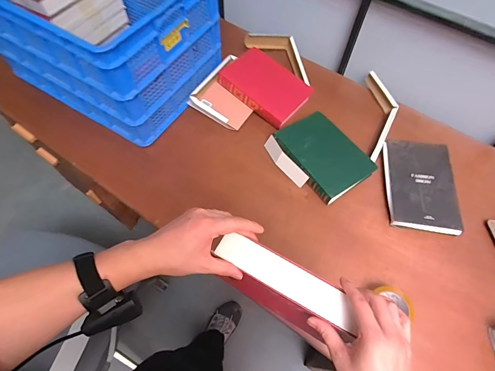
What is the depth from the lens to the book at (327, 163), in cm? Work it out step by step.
Opposite edges: (284, 127), (350, 189)
True size parallel to the image plane ≈ 27.4 cm
Size in pixels = sqrt((350 - 284)^2 + (189 - 127)^2) = 91 px
Focal length ≈ 310 px
Depth = focal length * true size / size in pixels = 310 * 27.4 / 91 = 93.3 cm
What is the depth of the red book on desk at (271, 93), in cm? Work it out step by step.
Opposite edges: (233, 61), (296, 111)
True size parallel to the image plane ≈ 27.4 cm
Size in pixels = sqrt((296 - 233)^2 + (111 - 61)^2) = 80 px
Depth = focal length * true size / size in pixels = 310 * 27.4 / 80 = 106.2 cm
